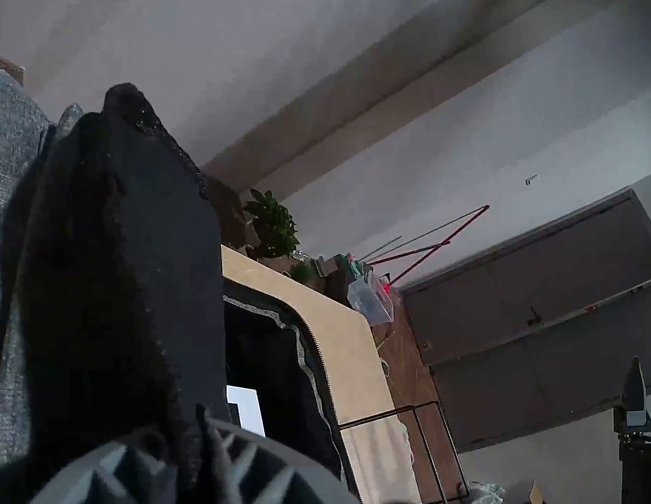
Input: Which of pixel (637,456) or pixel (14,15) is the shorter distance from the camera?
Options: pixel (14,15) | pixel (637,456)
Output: pixel (637,456)
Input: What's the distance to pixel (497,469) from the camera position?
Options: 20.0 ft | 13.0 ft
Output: 13.0 ft
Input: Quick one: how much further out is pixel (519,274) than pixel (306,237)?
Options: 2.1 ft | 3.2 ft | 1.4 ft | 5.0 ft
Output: 5.0 ft
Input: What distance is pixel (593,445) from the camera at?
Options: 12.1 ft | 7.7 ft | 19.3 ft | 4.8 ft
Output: 12.1 ft
